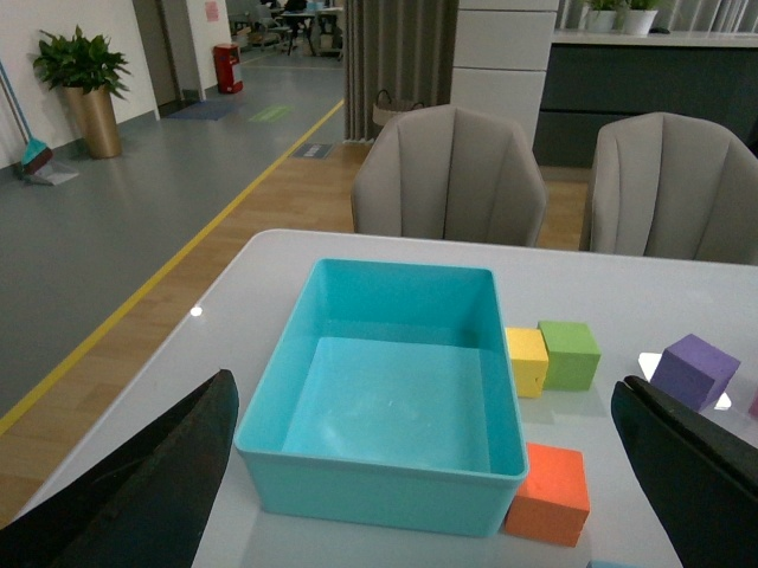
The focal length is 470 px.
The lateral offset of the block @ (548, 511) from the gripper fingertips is 136 millimetres to the right.
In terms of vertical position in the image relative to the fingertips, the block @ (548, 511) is further down.
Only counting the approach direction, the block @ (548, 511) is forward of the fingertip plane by 174 millimetres.
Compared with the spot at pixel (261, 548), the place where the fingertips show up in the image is higher.
